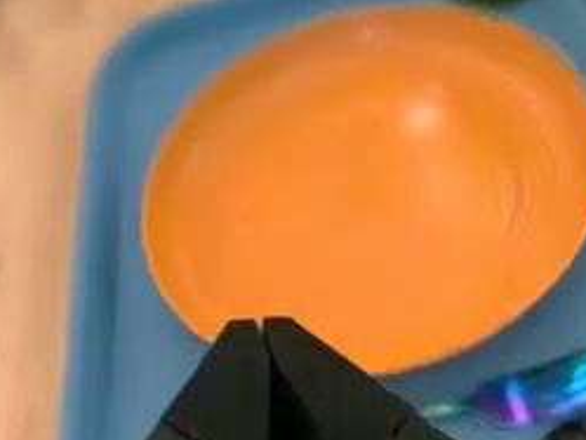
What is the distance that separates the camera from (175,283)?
422 mm

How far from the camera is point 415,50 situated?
0.474 metres

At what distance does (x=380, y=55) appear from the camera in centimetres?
48.2

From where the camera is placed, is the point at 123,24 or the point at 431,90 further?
the point at 123,24

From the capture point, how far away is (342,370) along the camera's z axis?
0.087 metres

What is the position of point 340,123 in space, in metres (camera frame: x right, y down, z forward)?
(0.027, -0.058, 0.467)

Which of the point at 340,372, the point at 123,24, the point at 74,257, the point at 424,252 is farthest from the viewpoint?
the point at 123,24

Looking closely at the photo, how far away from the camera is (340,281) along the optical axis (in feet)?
1.351

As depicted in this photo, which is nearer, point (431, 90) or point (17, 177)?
point (431, 90)

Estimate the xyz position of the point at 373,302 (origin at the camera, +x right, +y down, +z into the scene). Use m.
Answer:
(0.040, 0.042, 0.400)

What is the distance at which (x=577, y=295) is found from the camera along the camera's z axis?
381 mm

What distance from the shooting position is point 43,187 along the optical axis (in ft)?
1.735

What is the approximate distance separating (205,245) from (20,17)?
35.5cm

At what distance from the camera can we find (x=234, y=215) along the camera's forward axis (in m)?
0.449

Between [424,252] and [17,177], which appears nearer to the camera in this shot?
[424,252]

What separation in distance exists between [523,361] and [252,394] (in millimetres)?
315

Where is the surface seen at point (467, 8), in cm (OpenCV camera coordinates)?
(10.0, -12.4, 46.2)

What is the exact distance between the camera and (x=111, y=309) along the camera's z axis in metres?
0.449

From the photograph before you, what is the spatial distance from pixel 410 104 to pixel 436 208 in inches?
2.86

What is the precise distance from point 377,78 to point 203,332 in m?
0.189

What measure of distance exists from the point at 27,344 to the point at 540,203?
305mm

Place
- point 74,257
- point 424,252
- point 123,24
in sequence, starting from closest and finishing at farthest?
1. point 424,252
2. point 74,257
3. point 123,24

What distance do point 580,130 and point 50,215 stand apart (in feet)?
1.087
